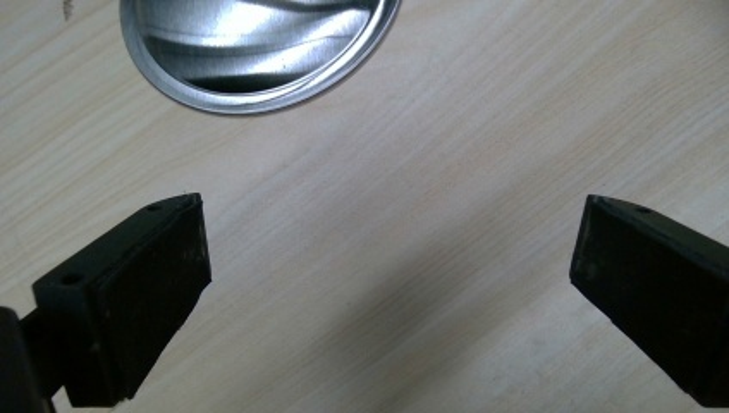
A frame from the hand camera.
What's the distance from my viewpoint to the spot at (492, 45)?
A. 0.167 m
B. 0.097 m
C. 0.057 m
A

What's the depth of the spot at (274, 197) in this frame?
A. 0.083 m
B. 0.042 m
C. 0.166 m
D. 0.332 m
C

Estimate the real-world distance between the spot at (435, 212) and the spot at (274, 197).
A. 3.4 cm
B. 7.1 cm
B

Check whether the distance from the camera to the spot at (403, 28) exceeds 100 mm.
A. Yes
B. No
A

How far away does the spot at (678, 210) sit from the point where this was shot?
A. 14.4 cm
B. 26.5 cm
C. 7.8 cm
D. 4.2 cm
A

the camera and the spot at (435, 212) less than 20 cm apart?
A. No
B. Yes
B

